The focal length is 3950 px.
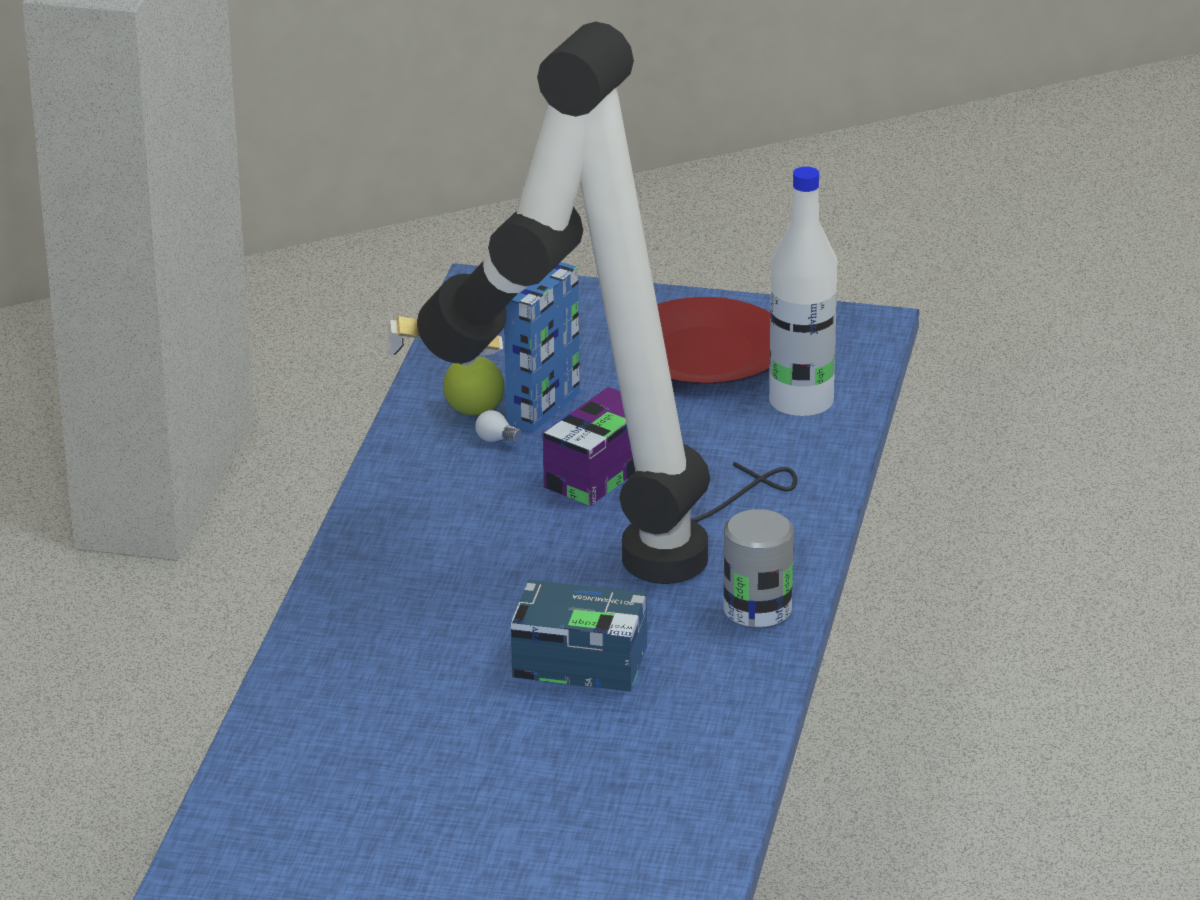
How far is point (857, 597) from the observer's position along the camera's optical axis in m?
5.952

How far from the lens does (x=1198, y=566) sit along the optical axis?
601.5 cm

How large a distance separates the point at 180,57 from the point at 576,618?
1908 mm

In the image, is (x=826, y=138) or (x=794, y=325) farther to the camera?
(x=826, y=138)

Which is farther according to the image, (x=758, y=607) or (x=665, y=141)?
(x=665, y=141)

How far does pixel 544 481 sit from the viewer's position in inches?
176.54

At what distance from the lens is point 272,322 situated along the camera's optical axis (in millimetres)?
6670

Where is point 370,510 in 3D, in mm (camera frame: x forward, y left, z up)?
(4453, 259, -68)

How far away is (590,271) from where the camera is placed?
6.809 metres

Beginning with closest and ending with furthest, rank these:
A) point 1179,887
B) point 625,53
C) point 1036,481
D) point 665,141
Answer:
point 625,53
point 1179,887
point 1036,481
point 665,141

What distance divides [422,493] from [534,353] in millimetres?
212

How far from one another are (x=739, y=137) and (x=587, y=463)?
110.82 inches

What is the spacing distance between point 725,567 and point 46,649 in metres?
1.890

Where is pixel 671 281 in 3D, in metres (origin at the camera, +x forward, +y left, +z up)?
(6.777, -0.123, 0.289)

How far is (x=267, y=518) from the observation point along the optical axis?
6153 mm

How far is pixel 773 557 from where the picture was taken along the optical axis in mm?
4198

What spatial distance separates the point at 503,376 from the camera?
470.0 centimetres
